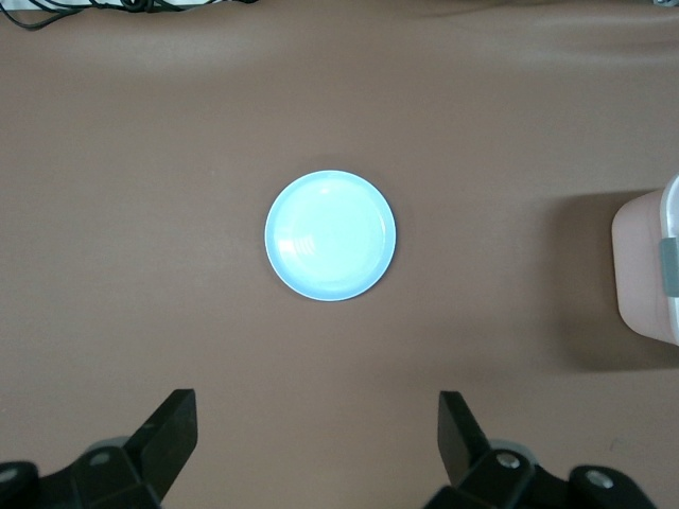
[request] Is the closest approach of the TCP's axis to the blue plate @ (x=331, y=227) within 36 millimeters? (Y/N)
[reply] N
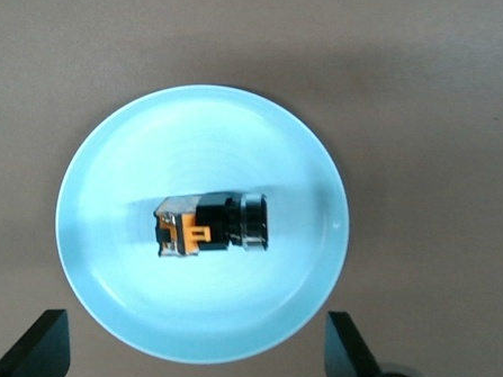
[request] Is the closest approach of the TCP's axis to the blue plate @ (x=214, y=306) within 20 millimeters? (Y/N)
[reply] N
